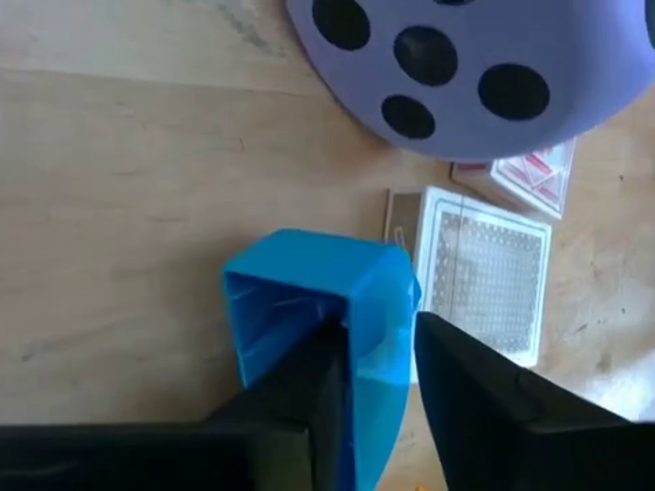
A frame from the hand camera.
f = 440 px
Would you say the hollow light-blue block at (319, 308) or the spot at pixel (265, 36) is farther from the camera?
The spot at pixel (265, 36)
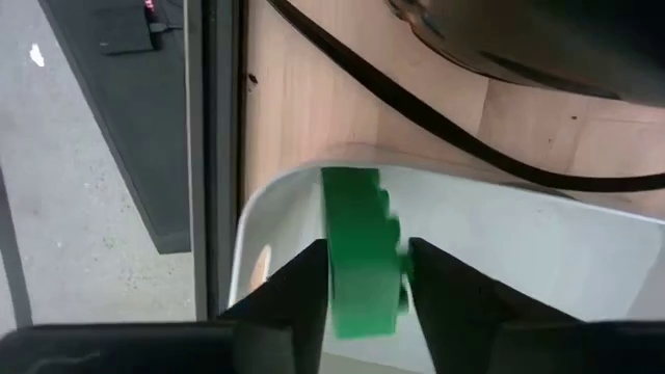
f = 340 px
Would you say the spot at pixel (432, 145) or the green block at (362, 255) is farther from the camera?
The spot at pixel (432, 145)
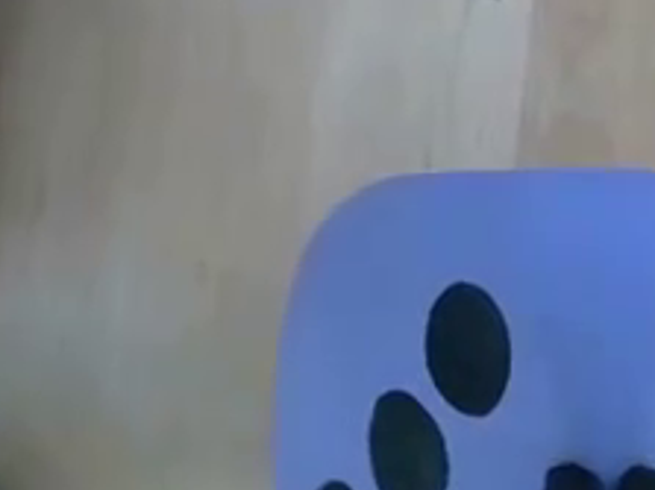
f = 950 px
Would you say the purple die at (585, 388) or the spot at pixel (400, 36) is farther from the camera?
The spot at pixel (400, 36)
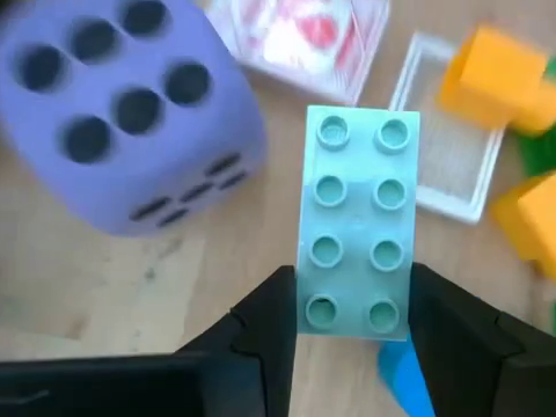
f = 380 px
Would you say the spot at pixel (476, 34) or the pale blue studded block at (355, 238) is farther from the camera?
The spot at pixel (476, 34)
